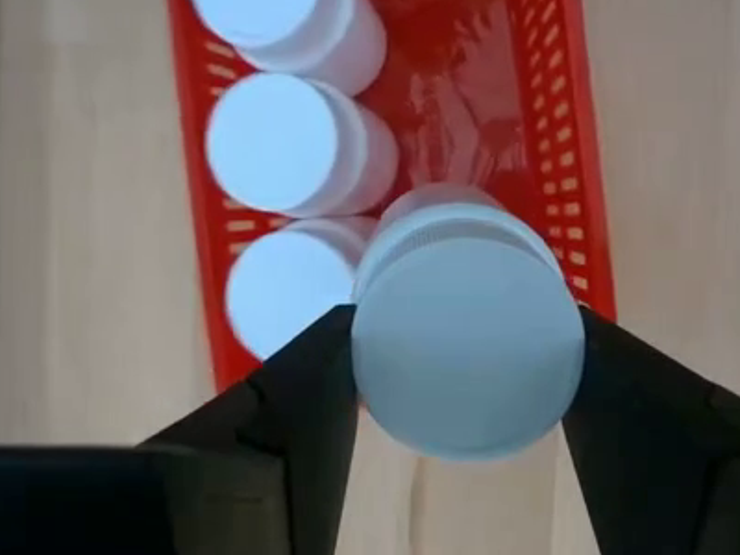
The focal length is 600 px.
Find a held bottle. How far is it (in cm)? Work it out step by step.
Position in the image: (465, 339)
Opposite edges: (352, 324), (581, 324)
Span in the image = 581 - 352 = 229 px
Physical span ≈ 3.4 cm
Depth = focal length × physical span / span in the image = 600 × 3.4 / 229 = 8.9 cm
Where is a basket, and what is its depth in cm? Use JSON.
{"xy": [552, 117], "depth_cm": 17.9}
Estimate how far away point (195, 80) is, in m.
0.17
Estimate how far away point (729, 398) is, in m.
0.07
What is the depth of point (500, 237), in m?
0.09
